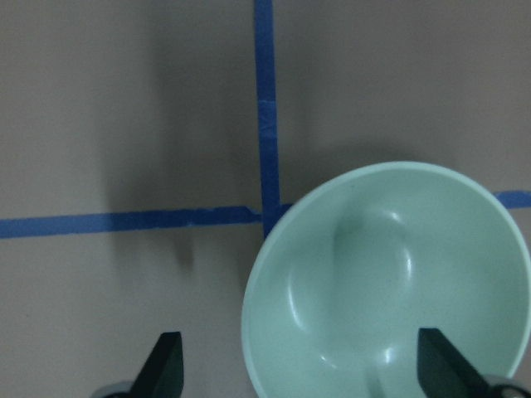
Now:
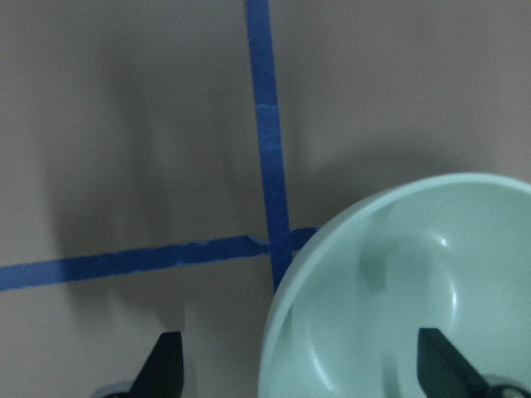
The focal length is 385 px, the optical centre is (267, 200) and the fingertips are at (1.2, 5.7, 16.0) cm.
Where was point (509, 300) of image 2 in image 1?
[457, 274]
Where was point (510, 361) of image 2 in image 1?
[458, 328]
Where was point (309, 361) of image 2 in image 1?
[289, 311]
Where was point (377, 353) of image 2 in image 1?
[345, 310]
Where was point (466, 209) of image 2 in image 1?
[419, 194]
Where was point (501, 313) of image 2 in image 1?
[450, 284]
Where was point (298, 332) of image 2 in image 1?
[280, 288]
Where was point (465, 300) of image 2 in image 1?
[420, 271]
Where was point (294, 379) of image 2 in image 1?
[275, 327]
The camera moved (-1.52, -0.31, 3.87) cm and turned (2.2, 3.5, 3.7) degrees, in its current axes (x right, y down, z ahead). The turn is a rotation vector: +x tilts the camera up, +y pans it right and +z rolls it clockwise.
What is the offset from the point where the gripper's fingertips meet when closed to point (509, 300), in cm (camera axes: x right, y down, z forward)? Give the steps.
Match in image 1: (457, 274)
Lens distortion: small
Corrected for the turn = (457, 274) rotated by (-2.2, -3.5, -3.7) degrees = (435, 276)
Parallax in x = 435 - 509 = -74 px
Pixels from centre = 435 - 267 = 168 px
Depth = (focal length * move right - pixels from centre * move ahead) / parallax = (385 * (-1.52) - 168 * 3.87) / (-74) = (-585.2 - 650.16) / (-74) = -1235.36 / (-74) = 16.7 cm
Right of the camera = (x - centre x) * depth / focal length = (509 - 267) * 16.7 / 385 = 10.5 cm
Down from the camera = (y - centre y) * depth / focal length = (300 - 200) * 16.7 / 385 = 4.3 cm
Offset = (right, down, depth) - fingertips = (10.5, 4.3, 16.7) - (1.2, 5.7, 16.0) = (9.3, -1.4, 0.7) cm
Between the fingers? no
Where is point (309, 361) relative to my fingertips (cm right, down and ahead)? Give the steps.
Match in image 1: (289, 311)
Lens distortion: small
Corrected for the turn = (289, 311) rotated by (-2.2, -3.5, -3.7) degrees = (273, 326)
Parallax in x = 273 - 309 = -36 px
Pixels from centre = 273 - 267 = 6 px
Depth = (focal length * move right - pixels from centre * move ahead) / parallax = (385 * (-1.52) - 6 * 3.87) / (-36) = (-585.2 - 23.22) / (-36) = -608.42 / (-36) = 16.9 cm
Right of the camera = (x - centre x) * depth / focal length = (309 - 267) * 16.9 / 385 = 1.8 cm
Down from the camera = (y - centre y) * depth / focal length = (361 - 200) * 16.9 / 385 = 7.1 cm
Offset = (right, down, depth) - fingertips = (1.8, 7.1, 16.9) - (1.2, 5.7, 16.0) = (0.6, 1.4, 0.9) cm
Between the fingers? maybe
